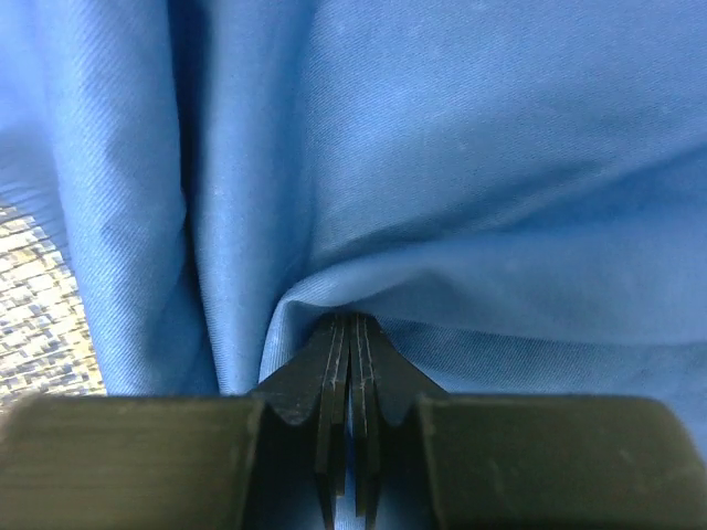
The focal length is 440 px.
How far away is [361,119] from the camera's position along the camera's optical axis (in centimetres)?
10.7

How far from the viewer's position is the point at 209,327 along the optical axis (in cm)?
12.4

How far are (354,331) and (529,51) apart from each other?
79 millimetres

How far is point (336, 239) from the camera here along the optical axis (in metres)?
0.119

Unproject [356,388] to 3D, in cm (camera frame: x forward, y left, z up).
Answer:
(8.3, -0.1, -2.4)

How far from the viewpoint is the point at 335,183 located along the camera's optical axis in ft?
0.371

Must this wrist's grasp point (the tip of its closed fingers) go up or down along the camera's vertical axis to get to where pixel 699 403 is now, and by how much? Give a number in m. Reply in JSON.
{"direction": "down", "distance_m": 0.026}

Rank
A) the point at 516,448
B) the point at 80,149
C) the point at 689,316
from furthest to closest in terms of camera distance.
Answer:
the point at 689,316, the point at 80,149, the point at 516,448

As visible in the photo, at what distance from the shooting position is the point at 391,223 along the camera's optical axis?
117 millimetres

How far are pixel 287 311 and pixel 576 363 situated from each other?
9.0 cm

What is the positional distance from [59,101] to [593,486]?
0.108m

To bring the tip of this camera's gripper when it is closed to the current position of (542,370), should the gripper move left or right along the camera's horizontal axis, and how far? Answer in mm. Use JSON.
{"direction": "right", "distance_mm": 63}

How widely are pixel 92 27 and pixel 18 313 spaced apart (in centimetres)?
12.2

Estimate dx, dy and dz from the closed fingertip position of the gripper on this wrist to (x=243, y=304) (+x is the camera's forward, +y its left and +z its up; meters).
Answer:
(-0.033, 0.026, 0.008)

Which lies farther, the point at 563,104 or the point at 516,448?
the point at 563,104

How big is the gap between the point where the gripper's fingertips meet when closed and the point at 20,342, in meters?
0.124

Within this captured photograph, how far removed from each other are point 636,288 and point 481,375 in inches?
1.99

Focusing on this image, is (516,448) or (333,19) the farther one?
(333,19)

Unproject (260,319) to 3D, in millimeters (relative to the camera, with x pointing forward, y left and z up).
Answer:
(120, 25, -15)

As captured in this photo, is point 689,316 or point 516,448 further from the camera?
point 689,316

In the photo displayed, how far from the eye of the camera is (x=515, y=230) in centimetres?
12.1

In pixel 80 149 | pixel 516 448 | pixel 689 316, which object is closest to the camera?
pixel 516 448

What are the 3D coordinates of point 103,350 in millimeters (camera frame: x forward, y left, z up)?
(111, 64, -22)

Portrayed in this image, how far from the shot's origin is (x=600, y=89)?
0.334 feet

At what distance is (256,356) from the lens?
0.412ft

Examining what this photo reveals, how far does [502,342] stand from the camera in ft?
0.435
